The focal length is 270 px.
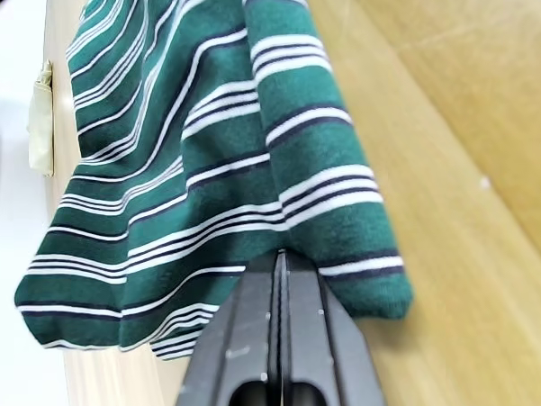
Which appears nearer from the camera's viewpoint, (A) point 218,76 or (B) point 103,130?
(A) point 218,76

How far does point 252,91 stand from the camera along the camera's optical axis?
9.8 centimetres

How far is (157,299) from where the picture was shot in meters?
0.108

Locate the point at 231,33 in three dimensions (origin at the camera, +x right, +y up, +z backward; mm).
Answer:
(-14, 59, -102)

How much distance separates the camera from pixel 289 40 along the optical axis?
0.279ft

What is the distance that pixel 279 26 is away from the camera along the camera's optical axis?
0.282ft

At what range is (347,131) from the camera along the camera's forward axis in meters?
0.077

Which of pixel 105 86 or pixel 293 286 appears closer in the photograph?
pixel 293 286

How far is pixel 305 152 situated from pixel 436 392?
3.01 inches

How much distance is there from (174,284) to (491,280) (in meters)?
0.105

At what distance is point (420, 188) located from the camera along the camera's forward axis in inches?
3.13

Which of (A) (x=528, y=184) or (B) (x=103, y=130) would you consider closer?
(A) (x=528, y=184)

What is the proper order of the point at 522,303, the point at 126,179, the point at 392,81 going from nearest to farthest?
the point at 522,303 → the point at 392,81 → the point at 126,179

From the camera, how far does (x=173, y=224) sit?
0.361 ft

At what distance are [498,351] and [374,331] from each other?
1.21 inches

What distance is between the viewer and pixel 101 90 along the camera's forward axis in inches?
7.91

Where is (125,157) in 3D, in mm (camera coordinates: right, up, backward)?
(-88, 27, -170)

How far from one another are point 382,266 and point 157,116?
12.4cm

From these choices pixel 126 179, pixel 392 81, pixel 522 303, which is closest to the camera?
pixel 522 303

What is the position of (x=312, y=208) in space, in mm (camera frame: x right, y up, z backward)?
(12, -2, -76)

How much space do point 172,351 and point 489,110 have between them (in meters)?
0.144

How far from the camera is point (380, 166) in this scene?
8.8 cm
